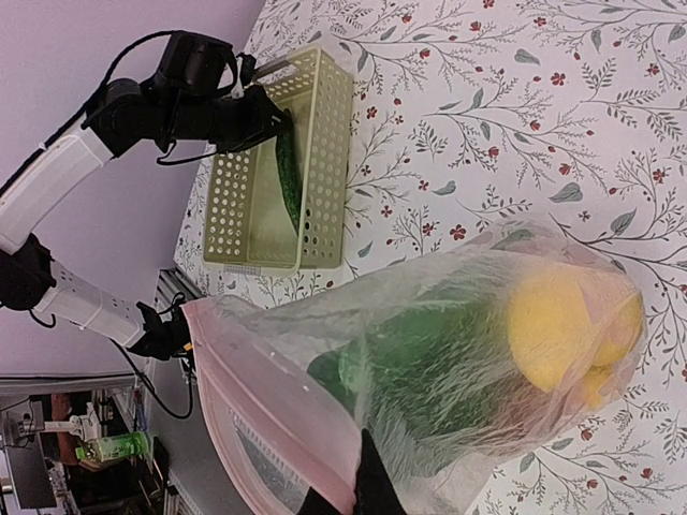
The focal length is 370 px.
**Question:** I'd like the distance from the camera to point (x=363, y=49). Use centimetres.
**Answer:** 46.5 centimetres

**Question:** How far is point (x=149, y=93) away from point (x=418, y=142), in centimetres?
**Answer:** 31.2 centimetres

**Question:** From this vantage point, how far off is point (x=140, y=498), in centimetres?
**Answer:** 266.3 centimetres

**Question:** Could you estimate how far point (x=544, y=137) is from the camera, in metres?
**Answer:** 0.316 metres

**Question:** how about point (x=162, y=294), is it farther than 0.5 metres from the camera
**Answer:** yes

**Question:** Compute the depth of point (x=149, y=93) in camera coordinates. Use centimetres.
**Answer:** 33.9 centimetres

